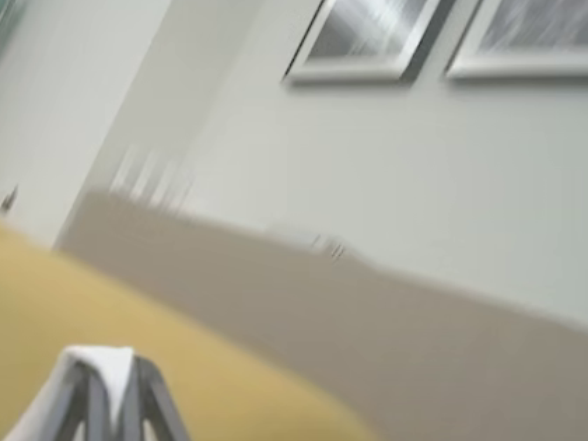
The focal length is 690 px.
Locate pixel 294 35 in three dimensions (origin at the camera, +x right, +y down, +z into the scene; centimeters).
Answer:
(-1.0, -52.3, 211.2)

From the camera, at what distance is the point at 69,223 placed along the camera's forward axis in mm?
1944

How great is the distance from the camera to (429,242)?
1467 mm

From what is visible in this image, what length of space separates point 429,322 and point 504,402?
0.539 feet

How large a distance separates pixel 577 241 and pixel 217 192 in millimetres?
994

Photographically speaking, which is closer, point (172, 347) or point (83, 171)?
point (172, 347)

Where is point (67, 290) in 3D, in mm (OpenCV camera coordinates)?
(-398, 120, 1179)

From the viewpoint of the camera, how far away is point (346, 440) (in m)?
0.818

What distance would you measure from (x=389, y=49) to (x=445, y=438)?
1.072 m

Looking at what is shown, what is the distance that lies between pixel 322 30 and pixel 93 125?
2.343ft

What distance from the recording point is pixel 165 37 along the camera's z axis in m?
2.086

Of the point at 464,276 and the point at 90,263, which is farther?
the point at 90,263

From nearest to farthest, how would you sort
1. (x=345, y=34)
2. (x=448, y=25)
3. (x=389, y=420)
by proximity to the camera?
(x=389, y=420) → (x=448, y=25) → (x=345, y=34)

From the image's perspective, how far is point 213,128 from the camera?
217.0 centimetres

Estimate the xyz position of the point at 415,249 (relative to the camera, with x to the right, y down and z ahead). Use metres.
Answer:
(0.233, 0.063, 1.481)

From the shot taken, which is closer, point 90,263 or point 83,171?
point 90,263

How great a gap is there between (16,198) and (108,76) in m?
0.542

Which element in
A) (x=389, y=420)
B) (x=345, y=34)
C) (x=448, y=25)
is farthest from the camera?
(x=345, y=34)

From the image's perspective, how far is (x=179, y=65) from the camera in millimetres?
2127

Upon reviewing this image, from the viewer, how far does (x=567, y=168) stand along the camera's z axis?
1366 mm

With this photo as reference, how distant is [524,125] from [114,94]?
1.148 m

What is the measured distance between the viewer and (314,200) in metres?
1.737

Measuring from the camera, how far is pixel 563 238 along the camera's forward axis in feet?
4.270
